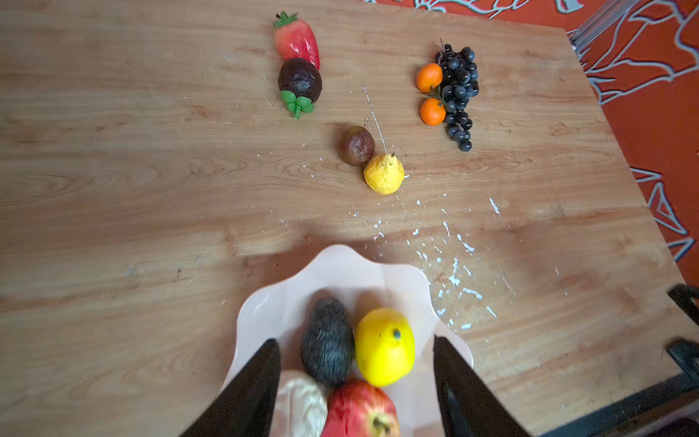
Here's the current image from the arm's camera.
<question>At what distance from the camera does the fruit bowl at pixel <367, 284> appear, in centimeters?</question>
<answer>The depth is 29.3 centimeters.</answer>
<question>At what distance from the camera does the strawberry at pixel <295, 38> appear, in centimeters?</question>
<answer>The depth is 35.9 centimeters.</answer>
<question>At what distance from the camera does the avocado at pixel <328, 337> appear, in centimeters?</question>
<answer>The depth is 23.8 centimeters.</answer>
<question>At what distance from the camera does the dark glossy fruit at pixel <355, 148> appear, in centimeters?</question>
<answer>The depth is 33.5 centimeters.</answer>
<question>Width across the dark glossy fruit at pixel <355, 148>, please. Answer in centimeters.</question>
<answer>Around 4.8 centimeters across.</answer>
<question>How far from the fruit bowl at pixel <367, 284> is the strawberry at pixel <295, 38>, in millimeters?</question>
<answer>Estimated: 341 millimeters.</answer>
